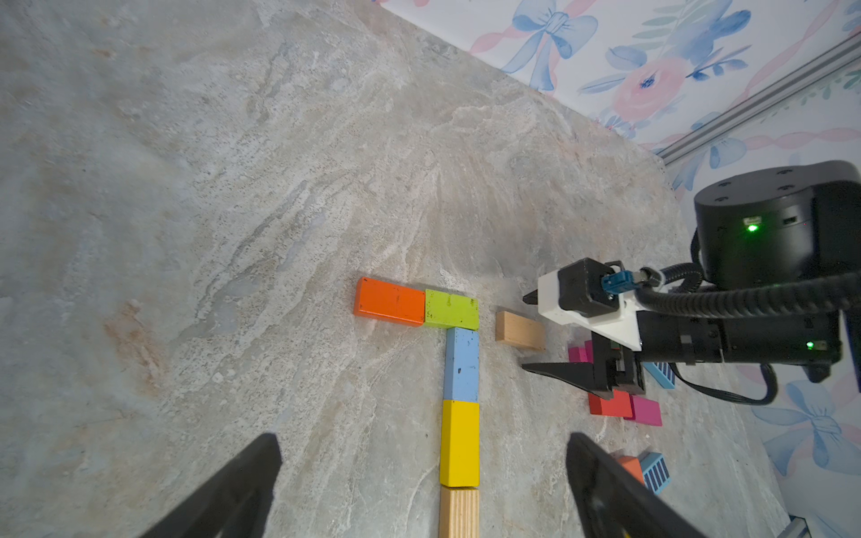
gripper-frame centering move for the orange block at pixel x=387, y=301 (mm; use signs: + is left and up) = [+31, -48]
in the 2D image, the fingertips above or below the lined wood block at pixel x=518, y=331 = below
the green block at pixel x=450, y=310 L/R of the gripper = right
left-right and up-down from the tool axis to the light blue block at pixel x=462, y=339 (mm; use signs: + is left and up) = [-36, -91]
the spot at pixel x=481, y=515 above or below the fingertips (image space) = below
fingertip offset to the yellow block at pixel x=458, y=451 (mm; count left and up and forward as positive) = [-29, -147, +98]
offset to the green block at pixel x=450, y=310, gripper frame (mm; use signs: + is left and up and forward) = [-25, -70, +178]
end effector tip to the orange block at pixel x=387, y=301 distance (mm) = 168
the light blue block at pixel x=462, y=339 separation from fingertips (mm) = 191
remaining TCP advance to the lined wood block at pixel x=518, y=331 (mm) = 200
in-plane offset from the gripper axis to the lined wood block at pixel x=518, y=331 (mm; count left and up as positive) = [-101, -109]
